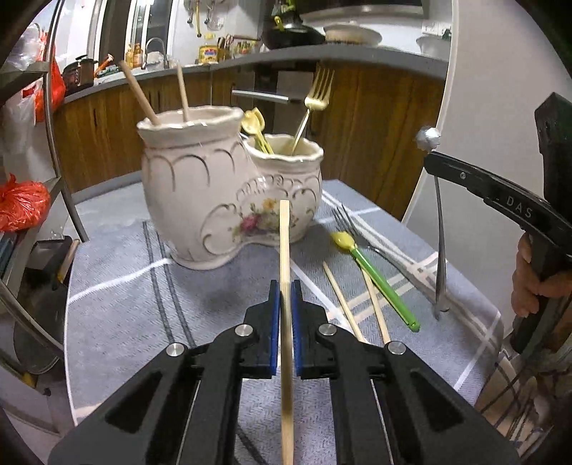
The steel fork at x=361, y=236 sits 25.9 cm from the camera.
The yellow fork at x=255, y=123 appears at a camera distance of 20.3 cm.
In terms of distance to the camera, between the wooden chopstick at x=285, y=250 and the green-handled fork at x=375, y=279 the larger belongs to the green-handled fork.
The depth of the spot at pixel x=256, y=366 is 6.5 cm.
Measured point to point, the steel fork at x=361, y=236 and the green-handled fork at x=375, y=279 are 7.1 cm apart.
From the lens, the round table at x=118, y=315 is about 13.9 cm away.
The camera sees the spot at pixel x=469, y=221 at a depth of 24.5 cm.
